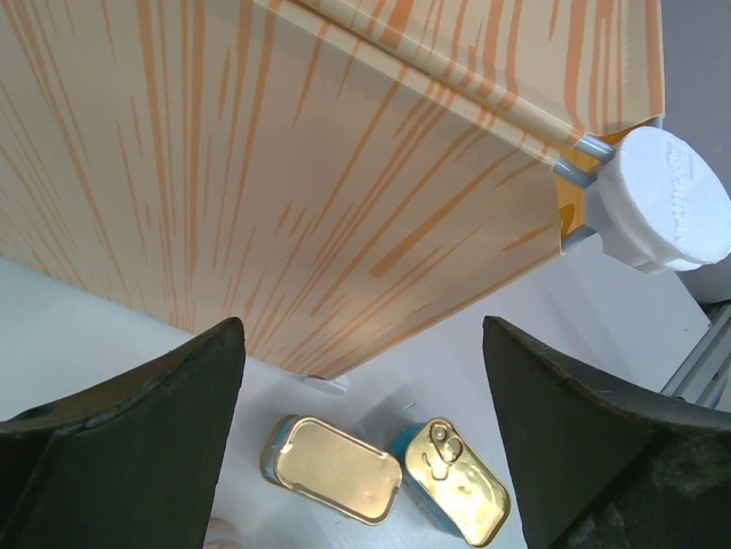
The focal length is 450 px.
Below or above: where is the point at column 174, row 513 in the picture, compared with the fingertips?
below
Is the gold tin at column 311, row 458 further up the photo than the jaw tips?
no
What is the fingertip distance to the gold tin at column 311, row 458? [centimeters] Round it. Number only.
20
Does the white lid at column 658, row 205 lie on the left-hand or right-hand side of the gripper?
right
